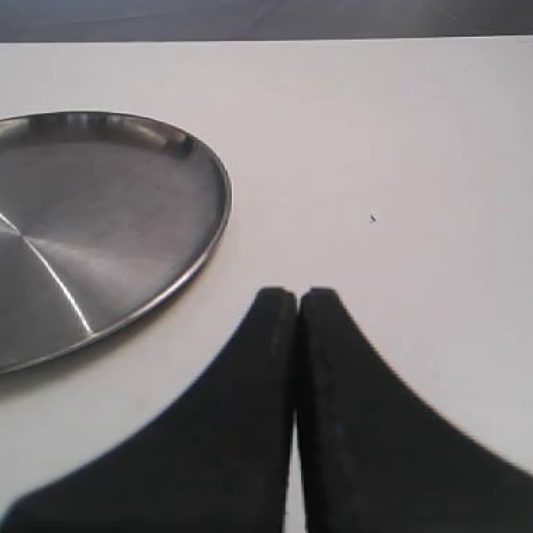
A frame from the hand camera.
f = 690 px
Compared with the jaws, is the plate at (20, 238) on the left or the right?
(1) right
(2) left
(2)
How far must you still advance to be level with the plate at (20, 238)?
(1) 10.8 inches
(2) 6.0 inches
(1)
